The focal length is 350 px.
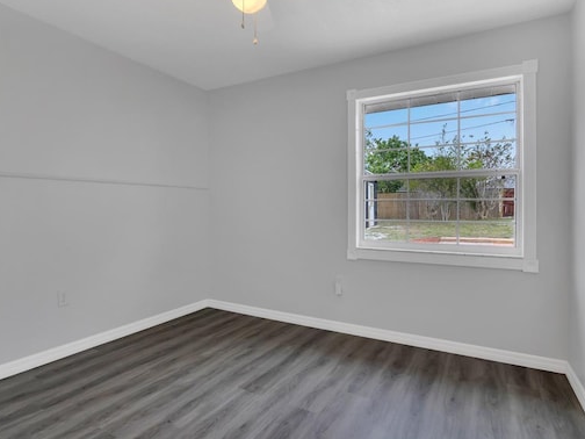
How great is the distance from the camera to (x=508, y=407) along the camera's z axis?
2224 millimetres

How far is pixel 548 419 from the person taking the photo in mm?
2104

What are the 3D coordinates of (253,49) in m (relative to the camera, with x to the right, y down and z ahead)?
(-0.36, -1.54, 3.10)

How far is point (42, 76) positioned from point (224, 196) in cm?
211

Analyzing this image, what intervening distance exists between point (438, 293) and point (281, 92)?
2507 mm

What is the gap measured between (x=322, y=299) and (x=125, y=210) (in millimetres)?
2118

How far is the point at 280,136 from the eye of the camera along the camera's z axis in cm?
376

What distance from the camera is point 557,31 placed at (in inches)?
104

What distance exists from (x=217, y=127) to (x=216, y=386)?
2.90m

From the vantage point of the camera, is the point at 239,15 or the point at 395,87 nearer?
the point at 239,15

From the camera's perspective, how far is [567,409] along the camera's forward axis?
2210 mm

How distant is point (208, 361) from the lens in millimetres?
2743

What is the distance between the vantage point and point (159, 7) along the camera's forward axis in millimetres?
2392

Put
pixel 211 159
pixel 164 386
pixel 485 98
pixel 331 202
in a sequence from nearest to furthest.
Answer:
pixel 164 386 → pixel 485 98 → pixel 331 202 → pixel 211 159

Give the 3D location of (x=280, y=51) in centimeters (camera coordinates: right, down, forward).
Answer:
(-12, -154, 315)

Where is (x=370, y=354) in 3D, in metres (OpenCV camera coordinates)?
(0.64, 1.12, 2.95)

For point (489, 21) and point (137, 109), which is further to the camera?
point (137, 109)

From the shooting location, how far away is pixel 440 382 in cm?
251

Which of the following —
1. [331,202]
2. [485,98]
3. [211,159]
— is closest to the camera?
[485,98]

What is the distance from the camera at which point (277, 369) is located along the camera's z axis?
264 cm

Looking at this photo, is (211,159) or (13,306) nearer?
(13,306)

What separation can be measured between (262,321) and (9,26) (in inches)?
131

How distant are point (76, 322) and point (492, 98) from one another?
12.8 feet
